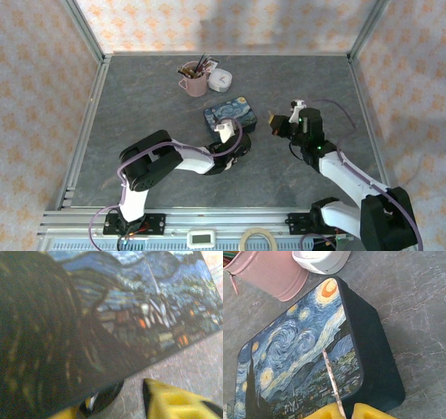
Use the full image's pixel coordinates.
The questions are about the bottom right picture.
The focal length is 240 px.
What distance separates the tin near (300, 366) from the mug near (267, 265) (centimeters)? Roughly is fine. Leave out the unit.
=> 21
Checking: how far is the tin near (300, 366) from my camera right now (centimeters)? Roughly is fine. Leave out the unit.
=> 22
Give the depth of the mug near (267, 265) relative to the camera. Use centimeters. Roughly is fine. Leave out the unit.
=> 37
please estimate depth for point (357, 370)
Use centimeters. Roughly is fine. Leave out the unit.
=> 18
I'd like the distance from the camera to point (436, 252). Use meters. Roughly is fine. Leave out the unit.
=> 0.26
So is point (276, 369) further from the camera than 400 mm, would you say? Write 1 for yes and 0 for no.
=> 0
